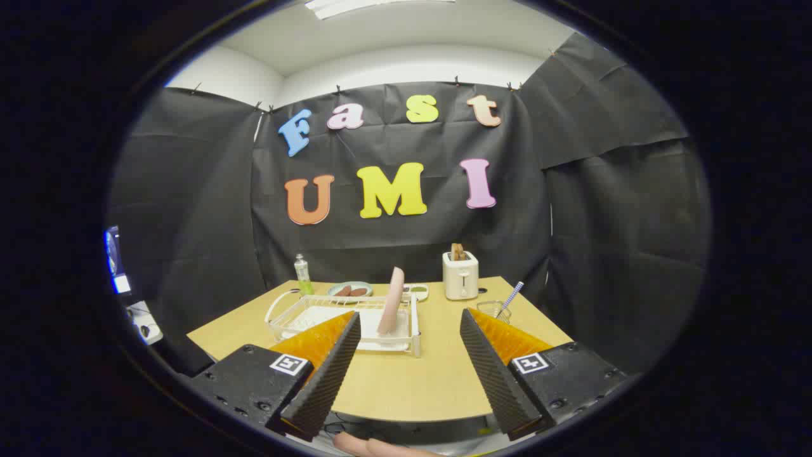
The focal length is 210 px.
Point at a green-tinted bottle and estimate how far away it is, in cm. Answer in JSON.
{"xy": [302, 273], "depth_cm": 75.5}
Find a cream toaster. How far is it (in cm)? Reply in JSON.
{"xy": [460, 275], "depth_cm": 70.3}
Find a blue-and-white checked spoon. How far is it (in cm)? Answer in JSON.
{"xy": [510, 298], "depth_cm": 43.5}
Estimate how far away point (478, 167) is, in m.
0.985
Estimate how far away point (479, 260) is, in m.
1.020
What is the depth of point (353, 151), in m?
0.985
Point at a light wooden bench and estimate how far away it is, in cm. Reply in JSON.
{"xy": [406, 381], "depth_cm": 29.6}
